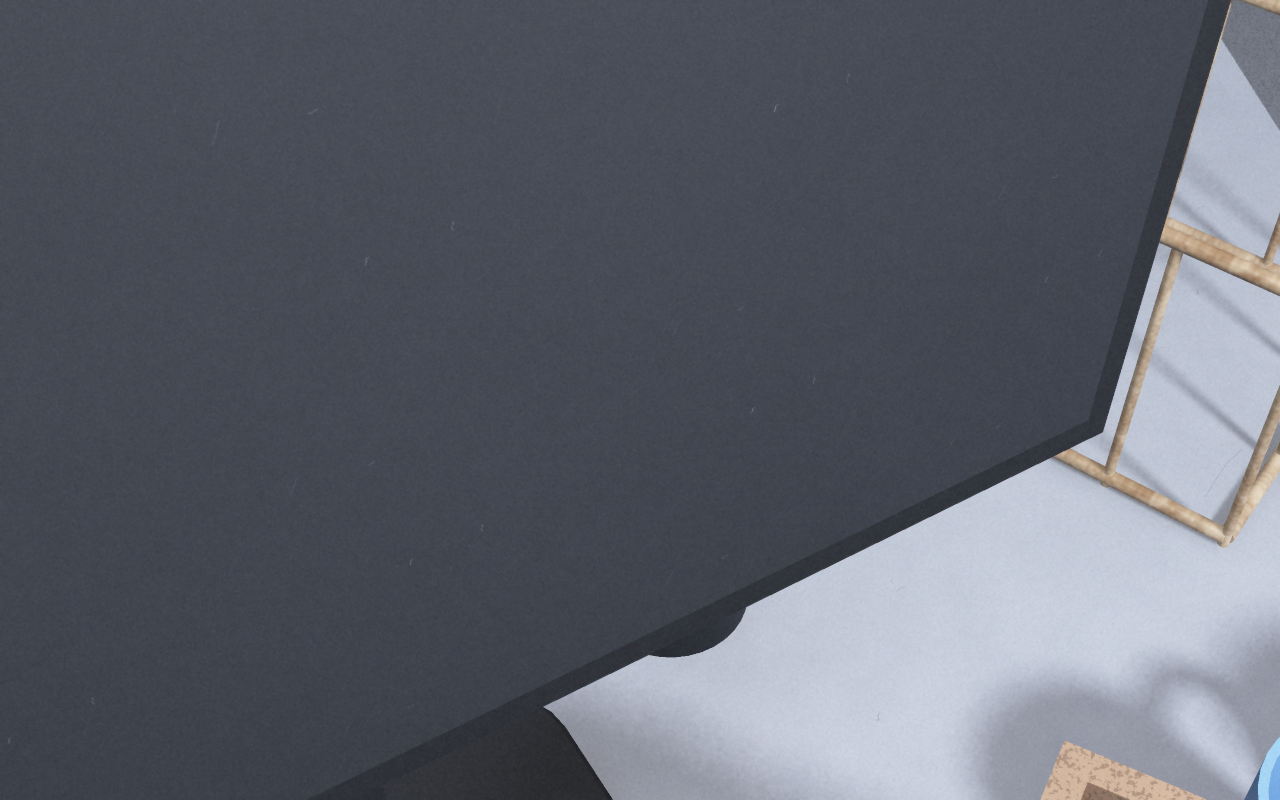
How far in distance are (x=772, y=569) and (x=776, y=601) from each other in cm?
18.1

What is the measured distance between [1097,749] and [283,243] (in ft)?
1.341

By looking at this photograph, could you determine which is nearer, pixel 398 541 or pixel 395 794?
pixel 398 541

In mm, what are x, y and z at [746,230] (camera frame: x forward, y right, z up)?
(385, 23, 37)

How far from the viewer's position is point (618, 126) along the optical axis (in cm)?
34.3

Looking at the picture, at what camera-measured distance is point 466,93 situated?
0.317 m

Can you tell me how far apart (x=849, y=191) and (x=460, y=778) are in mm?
290

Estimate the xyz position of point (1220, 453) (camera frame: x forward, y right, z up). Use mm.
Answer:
(717, 237, -22)

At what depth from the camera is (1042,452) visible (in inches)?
20.80

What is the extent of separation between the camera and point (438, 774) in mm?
600

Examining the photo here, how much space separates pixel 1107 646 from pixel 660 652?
0.545 ft

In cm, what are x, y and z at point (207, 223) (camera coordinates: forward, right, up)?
(30.6, -7.5, 3.1)

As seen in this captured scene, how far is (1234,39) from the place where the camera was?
80.53 inches

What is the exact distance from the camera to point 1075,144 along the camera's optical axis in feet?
1.411

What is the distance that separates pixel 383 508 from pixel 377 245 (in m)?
0.074

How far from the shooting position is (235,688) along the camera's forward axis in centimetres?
39.6

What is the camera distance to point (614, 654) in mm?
474

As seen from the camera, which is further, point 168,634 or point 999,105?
point 999,105

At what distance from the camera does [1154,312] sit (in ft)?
2.081

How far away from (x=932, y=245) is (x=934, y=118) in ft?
0.136

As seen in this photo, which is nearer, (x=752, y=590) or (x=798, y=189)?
(x=798, y=189)

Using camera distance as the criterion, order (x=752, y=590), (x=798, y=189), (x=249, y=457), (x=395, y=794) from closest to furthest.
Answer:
1. (x=249, y=457)
2. (x=798, y=189)
3. (x=752, y=590)
4. (x=395, y=794)

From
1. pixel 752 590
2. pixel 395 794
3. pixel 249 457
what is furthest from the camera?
pixel 395 794
